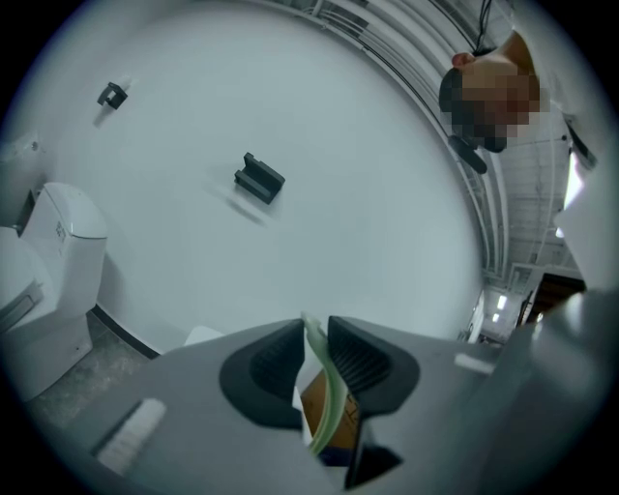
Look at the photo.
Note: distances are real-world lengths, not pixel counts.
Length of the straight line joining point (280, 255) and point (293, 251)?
61 millimetres

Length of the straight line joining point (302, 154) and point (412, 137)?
982 millimetres

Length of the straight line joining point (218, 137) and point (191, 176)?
201 millimetres

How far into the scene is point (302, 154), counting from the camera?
598 millimetres

